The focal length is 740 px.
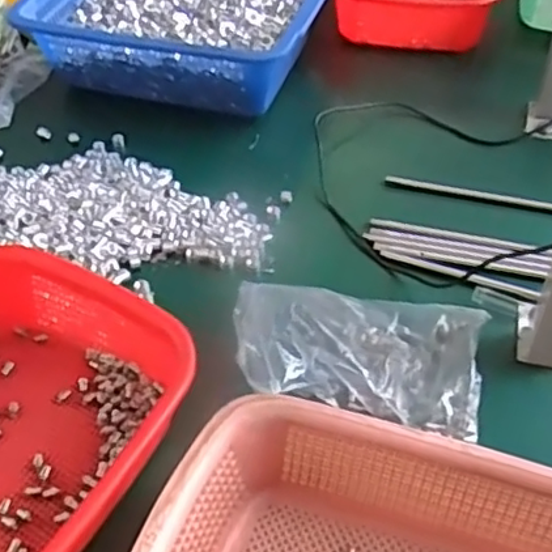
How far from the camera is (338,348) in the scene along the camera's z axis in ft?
1.694

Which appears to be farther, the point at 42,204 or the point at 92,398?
the point at 42,204

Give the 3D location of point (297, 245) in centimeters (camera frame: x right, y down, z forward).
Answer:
(1.9, -2.7, 64.9)

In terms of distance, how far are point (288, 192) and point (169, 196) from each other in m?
0.112

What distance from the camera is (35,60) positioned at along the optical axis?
0.856 m

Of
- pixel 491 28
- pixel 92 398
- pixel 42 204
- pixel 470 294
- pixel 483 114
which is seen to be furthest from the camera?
pixel 491 28

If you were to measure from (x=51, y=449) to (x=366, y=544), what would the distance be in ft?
0.709

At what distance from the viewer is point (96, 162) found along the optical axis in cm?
72.9

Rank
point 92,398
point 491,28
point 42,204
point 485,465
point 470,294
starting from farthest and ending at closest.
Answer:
point 491,28 → point 42,204 → point 470,294 → point 92,398 → point 485,465

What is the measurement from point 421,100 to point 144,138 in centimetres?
31.2

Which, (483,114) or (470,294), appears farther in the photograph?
(483,114)

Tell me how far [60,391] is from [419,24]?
606 millimetres

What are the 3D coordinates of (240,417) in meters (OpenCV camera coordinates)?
(-0.021, 0.083, 0.434)

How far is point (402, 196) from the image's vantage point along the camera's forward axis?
2.267 feet

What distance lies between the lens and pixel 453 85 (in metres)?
0.846

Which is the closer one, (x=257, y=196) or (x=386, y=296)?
(x=386, y=296)

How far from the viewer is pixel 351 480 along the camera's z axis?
1.573ft

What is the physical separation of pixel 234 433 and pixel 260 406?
0.072 feet

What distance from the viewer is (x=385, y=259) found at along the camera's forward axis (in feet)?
2.088

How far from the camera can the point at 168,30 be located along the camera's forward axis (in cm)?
80.0

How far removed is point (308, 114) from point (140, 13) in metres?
0.222

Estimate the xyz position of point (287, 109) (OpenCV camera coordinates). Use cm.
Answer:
(1.2, -18.4, 80.7)

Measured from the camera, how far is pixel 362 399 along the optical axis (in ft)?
1.706
